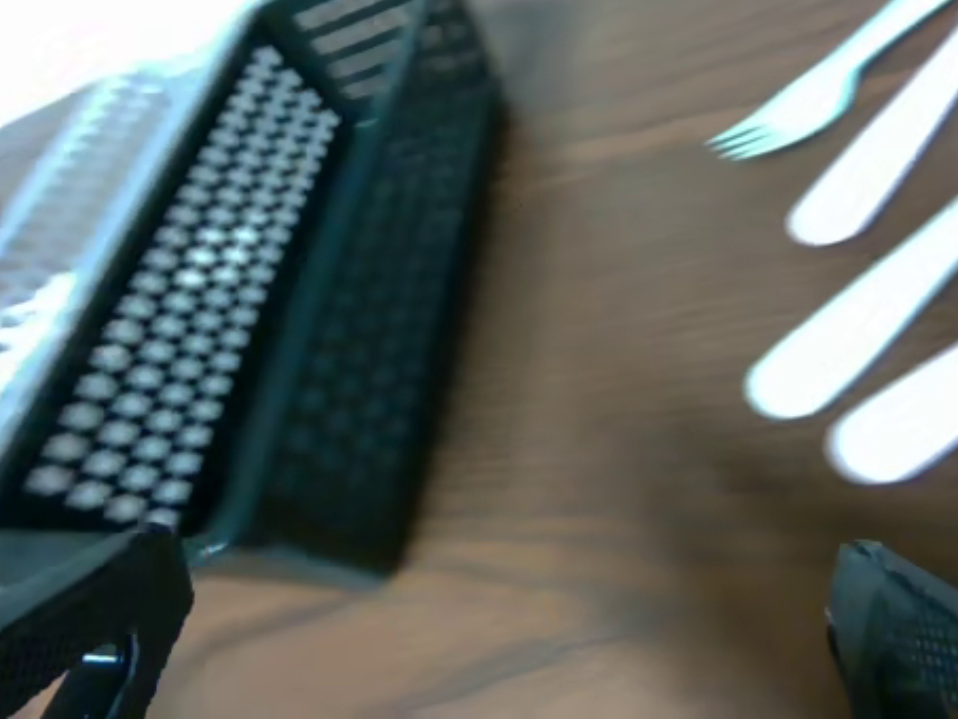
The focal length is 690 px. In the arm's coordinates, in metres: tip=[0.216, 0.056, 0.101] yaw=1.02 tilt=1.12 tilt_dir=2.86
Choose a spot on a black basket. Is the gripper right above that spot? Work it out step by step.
Black basket: pixel (229, 419)
Where the gripper would land: (712, 694)
Error right in the image ~ -0.191 m
Error up in the image ~ 0.118 m
Image right, in the arm's axes = (cos(yaw), sin(yaw)) = (cos(1.02), sin(1.02)) = (0.523, 0.852)
Image up, in the arm's axes = (-sin(yaw), cos(yaw)) = (-0.852, 0.523)
Move = error right * image right + error up * image up = -0.191 * (0.523, 0.852) + 0.118 * (-0.852, 0.523) = (-0.200, -0.101) m
Goal = tip + move = (0.216, 0.056) + (-0.200, -0.101) = (0.016, -0.045) m
Length of the move = sqrt((-0.200)**2 + (-0.101)**2) = 0.224 m
Lined up (within 0.02 m)? 0.224 >= 0.02, so no
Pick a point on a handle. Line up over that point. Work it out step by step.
Handle: pixel (808, 369)
Where the gripper would land: (712, 694)
Error right in the image ~ 0.044 m
Error up in the image ~ 0.087 m
Image right, in the arm's axes = (cos(yaw), sin(yaw)) = (cos(1.02), sin(1.02)) = (0.523, 0.852)
Image up, in the arm's axes = (-sin(yaw), cos(yaw)) = (-0.852, 0.523)
Move = error right * image right + error up * image up = 0.044 * (0.523, 0.852) + 0.087 * (-0.852, 0.523) = (-0.051, 0.083) m
Goal = tip + move = (0.216, 0.056) + (-0.051, 0.083) = (0.165, 0.139) m
Length of the move = sqrt((-0.051)**2 + 0.083**2) = 0.097 m
Already lined up (within 0.02 m)? 0.097 >= 0.02, so no
